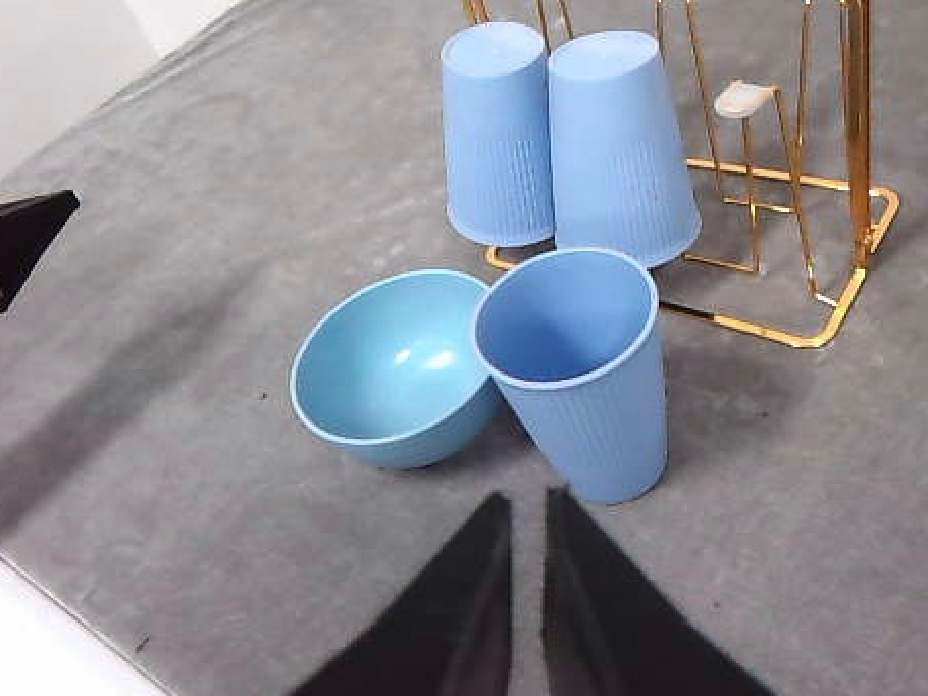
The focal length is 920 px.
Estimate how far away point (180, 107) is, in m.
0.89
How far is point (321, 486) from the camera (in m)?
0.51
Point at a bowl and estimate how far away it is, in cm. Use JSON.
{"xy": [392, 386], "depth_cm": 52.4}
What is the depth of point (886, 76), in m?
0.62
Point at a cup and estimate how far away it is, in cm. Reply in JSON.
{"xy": [563, 329], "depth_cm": 43.7}
